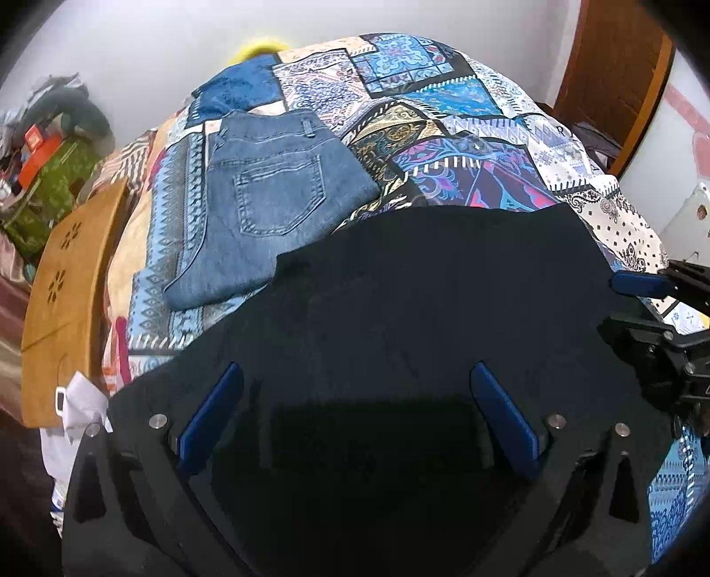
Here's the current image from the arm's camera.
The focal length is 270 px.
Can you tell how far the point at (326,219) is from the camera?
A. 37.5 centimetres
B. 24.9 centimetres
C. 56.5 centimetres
B
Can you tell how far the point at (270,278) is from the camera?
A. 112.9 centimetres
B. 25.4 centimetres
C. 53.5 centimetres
B
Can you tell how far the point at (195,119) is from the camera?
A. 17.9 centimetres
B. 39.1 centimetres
B
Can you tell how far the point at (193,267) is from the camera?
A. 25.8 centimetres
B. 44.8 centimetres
A
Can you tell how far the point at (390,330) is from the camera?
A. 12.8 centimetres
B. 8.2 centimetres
A
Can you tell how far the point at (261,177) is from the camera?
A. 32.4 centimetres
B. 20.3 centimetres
A
